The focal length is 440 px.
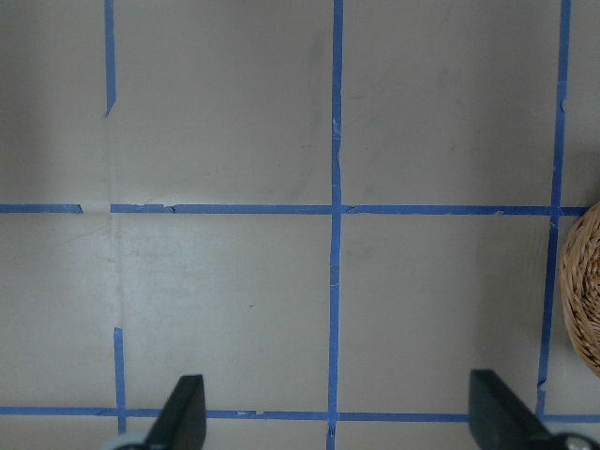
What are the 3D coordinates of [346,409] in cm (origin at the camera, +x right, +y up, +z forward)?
(5.2, -20.9, 49.8)

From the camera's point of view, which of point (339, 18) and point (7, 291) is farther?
point (7, 291)

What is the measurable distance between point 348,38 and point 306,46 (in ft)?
0.145

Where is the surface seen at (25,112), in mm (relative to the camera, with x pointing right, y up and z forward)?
(-297, 123, 467)

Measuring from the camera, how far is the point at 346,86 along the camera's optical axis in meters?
0.456

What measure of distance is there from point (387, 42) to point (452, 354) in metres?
0.346

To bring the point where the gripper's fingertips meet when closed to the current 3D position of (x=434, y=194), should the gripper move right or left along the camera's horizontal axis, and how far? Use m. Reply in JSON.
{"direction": "right", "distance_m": 0.131}

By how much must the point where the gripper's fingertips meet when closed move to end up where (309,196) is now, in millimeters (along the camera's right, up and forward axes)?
(-3, 90, 310)

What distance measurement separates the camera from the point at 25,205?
0.478m

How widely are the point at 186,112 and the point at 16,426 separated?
1.357 ft

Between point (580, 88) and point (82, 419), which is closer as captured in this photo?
point (580, 88)

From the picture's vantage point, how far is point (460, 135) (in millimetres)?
459

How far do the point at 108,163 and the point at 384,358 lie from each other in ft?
1.225

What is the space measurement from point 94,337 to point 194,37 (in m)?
0.348

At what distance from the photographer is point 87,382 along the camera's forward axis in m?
0.498

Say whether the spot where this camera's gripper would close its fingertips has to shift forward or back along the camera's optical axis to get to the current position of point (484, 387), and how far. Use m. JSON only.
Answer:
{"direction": "back", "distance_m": 0.027}

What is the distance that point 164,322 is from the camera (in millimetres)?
490

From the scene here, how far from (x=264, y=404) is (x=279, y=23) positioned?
417 millimetres

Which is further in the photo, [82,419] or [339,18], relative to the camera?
[82,419]

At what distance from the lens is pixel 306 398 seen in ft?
1.633

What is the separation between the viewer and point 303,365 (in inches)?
19.41

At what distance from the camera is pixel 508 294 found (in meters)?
0.479

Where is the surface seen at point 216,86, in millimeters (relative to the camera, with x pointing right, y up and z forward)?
(-90, 147, 459)

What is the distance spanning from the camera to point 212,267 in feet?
1.581

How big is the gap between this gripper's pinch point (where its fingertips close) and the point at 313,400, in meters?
0.366
